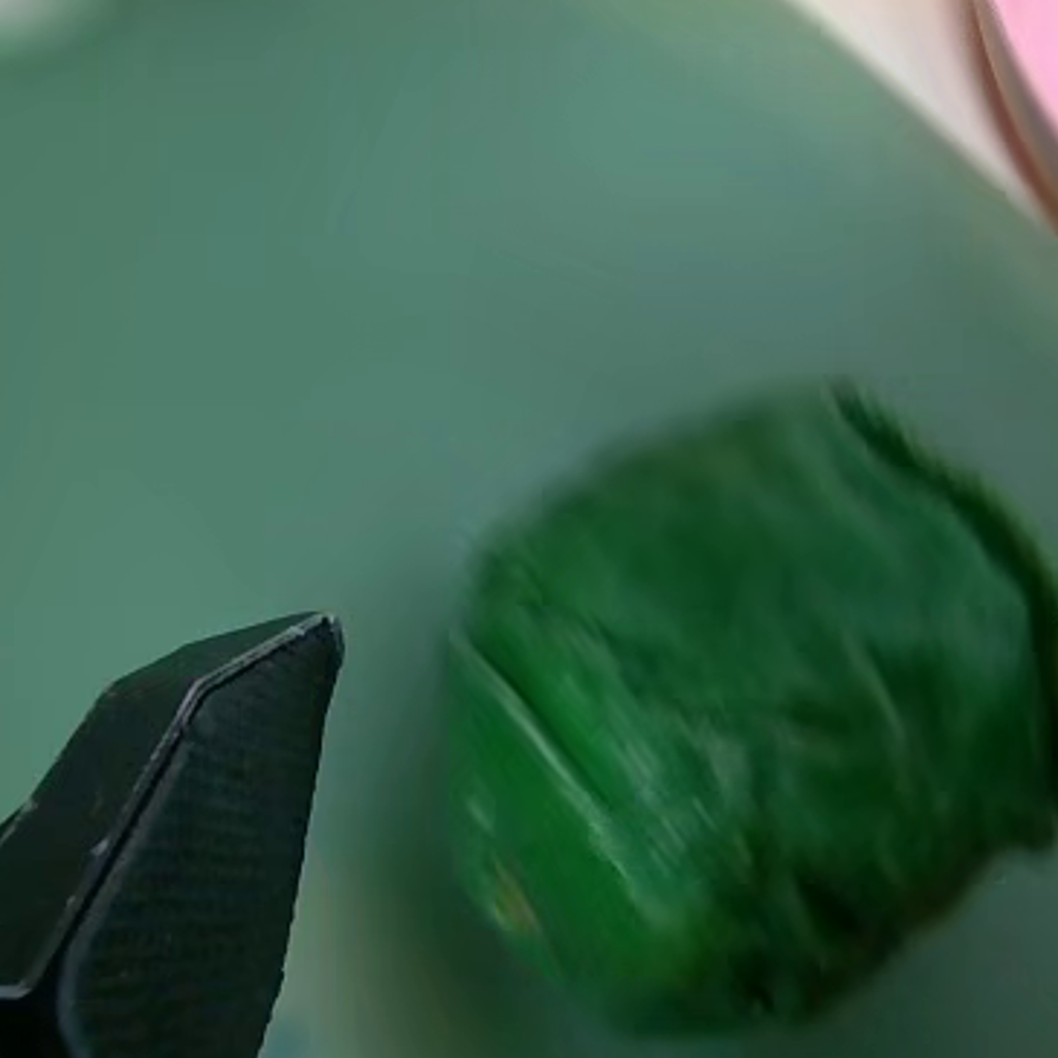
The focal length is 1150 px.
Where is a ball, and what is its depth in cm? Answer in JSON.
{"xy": [766, 688], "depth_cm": 9.6}
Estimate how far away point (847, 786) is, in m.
0.09
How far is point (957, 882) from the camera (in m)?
0.10
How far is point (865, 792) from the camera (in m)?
0.09
